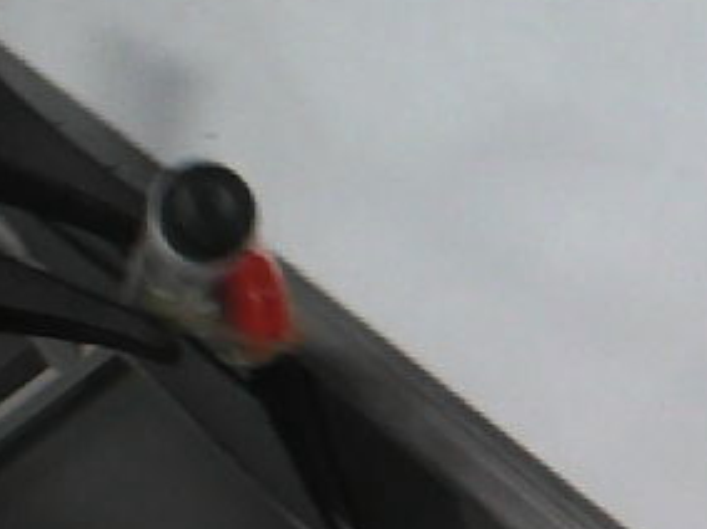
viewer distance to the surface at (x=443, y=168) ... 30.1 cm
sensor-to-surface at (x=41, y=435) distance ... 143.8 cm
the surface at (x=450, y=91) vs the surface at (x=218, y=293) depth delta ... 6.0 cm
